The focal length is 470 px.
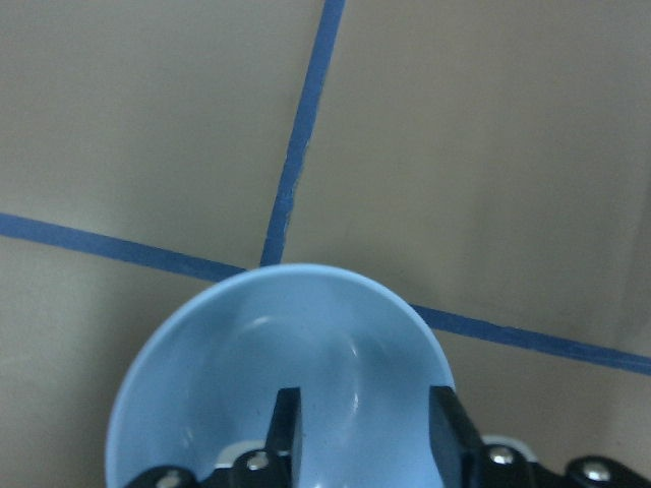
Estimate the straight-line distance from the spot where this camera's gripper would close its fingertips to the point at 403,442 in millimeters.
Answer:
69

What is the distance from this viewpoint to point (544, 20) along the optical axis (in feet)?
0.860

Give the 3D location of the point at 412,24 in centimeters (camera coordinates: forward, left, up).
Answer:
(25.3, -4.5, 11.9)

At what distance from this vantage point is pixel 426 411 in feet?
0.687

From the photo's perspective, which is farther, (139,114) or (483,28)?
(483,28)

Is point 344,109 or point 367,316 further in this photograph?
point 344,109

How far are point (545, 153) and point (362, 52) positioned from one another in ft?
0.378

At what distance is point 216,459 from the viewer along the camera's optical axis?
0.727 feet

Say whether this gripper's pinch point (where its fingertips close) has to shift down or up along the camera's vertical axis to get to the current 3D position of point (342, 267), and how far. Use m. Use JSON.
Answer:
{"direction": "up", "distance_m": 0.046}

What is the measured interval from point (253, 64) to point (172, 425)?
0.587 ft

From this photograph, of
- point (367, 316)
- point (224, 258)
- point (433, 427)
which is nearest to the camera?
point (433, 427)

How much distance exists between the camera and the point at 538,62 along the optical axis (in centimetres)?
26.2

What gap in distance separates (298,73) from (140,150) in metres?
0.089

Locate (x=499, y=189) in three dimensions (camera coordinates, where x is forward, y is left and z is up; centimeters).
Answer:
(25.9, -9.4, 3.1)

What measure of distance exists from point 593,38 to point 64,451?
357 millimetres

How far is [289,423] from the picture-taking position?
0.133 meters

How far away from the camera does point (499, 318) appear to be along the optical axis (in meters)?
0.258

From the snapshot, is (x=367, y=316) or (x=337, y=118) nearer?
(x=367, y=316)

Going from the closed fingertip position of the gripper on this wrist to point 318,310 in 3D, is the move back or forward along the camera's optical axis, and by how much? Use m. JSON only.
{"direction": "forward", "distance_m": 0.065}

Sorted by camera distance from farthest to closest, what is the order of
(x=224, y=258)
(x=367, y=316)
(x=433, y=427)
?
1. (x=224, y=258)
2. (x=367, y=316)
3. (x=433, y=427)

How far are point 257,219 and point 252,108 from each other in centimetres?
5.7

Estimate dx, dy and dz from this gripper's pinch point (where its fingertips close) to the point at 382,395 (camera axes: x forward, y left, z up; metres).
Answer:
(0.066, -0.014, -0.015)

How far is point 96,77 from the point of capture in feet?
0.766

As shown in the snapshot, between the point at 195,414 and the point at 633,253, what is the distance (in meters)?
0.252

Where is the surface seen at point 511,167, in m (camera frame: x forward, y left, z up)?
(0.260, -0.101, 0.043)

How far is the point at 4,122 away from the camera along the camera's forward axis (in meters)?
0.228

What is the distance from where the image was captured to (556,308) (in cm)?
26.3
